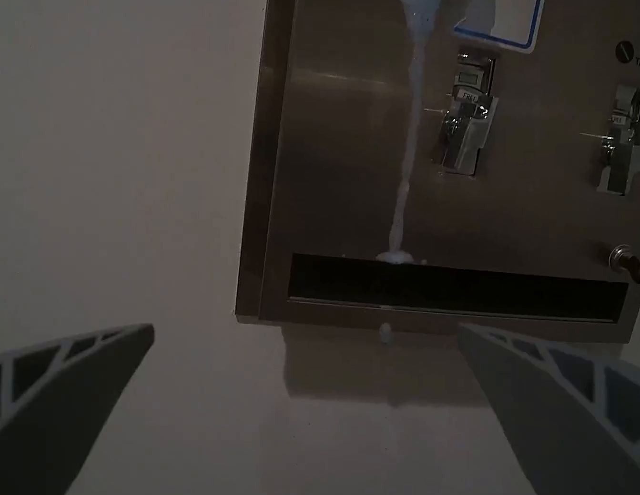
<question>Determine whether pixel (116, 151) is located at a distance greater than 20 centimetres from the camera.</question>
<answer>Yes.</answer>
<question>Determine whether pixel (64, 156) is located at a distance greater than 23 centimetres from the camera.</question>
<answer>Yes.</answer>
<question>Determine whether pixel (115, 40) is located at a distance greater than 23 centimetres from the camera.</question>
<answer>Yes.</answer>
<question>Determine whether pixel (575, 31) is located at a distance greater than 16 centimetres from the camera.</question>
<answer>Yes.</answer>
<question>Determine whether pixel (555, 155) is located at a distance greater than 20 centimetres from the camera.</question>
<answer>Yes.</answer>
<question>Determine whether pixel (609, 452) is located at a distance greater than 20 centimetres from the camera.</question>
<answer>No.</answer>
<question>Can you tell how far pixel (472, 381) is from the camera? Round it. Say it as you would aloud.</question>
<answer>Forty-three centimetres.</answer>
